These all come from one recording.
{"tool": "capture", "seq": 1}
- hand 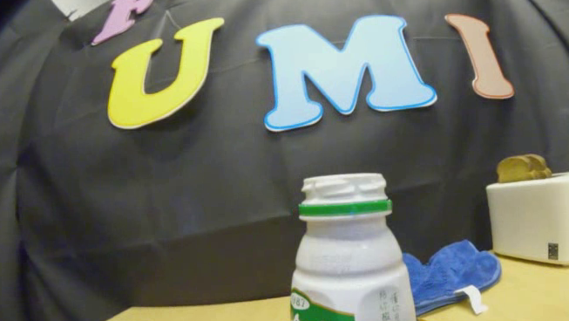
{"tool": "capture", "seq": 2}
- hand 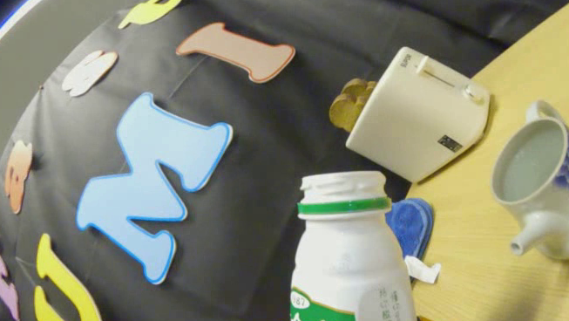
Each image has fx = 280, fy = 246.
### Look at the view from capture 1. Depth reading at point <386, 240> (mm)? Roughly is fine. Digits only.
97

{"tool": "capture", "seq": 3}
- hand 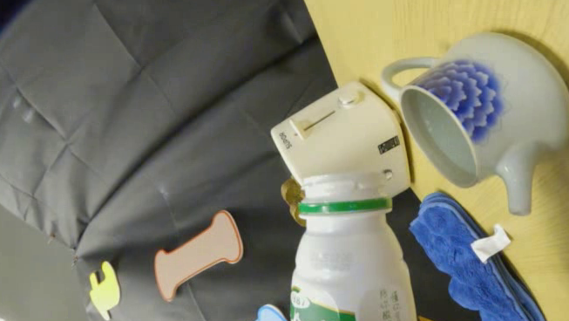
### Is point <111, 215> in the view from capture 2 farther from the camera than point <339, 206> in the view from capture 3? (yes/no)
yes

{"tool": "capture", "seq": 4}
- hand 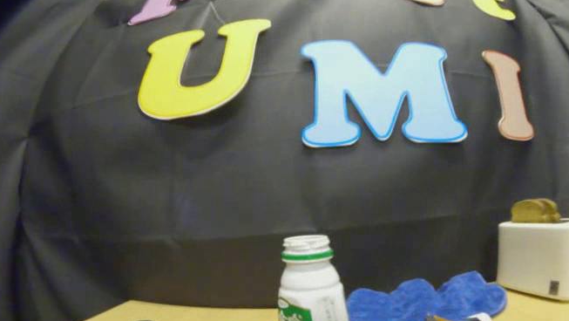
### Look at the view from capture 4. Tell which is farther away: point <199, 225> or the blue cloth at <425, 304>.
point <199, 225>

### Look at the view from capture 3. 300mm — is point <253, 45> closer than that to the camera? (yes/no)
no

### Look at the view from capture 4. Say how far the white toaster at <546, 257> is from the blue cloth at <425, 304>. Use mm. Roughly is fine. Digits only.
266

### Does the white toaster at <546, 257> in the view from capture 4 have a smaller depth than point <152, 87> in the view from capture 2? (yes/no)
yes

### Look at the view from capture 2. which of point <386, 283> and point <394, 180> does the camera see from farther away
point <394, 180>

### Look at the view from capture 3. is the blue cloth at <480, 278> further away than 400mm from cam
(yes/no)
no

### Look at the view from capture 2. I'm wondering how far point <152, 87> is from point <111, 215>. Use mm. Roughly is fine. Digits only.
328

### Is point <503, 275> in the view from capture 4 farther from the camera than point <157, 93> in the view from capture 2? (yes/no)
no

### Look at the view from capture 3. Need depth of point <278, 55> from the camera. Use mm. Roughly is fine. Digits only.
638

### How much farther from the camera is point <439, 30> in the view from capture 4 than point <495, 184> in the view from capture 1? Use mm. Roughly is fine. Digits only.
203

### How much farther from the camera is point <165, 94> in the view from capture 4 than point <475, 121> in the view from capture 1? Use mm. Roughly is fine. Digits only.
119

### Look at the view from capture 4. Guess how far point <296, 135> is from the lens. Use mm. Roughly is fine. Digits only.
578

